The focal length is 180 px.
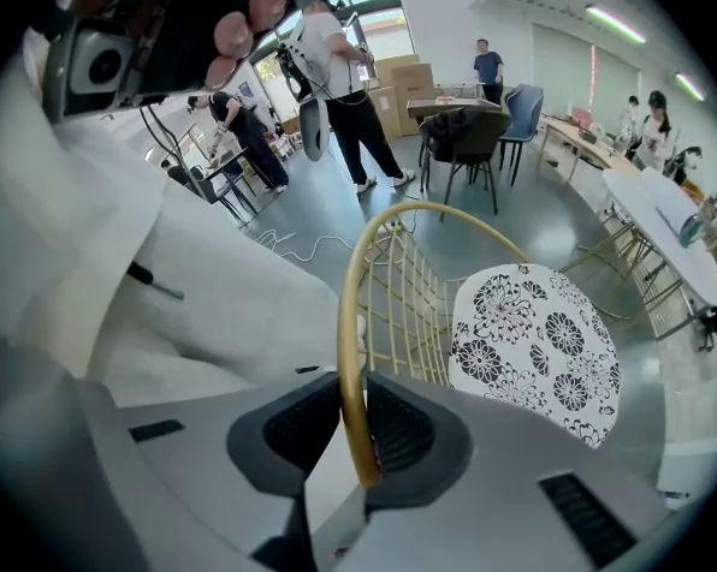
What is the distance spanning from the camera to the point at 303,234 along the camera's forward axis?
1.548 metres

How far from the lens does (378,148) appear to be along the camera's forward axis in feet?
3.955

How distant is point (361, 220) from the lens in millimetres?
1358

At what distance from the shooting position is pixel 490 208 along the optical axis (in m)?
0.992

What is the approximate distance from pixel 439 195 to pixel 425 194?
0.111 meters

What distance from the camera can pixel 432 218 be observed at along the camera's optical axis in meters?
1.141

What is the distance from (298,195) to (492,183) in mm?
1987

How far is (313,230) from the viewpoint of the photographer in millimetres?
1528

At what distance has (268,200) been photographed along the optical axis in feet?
7.755

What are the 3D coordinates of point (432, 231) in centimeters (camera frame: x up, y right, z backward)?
(34.8, 47.3, -108.8)

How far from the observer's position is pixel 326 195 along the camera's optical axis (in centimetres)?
176.5

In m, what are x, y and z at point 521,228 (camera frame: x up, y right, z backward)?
(0.338, 0.976, -0.849)

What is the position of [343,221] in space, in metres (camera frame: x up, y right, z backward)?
(0.527, -0.122, -1.434)

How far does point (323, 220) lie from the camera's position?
1.550m

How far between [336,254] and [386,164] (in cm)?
87.2

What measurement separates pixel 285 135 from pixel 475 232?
448.1 centimetres
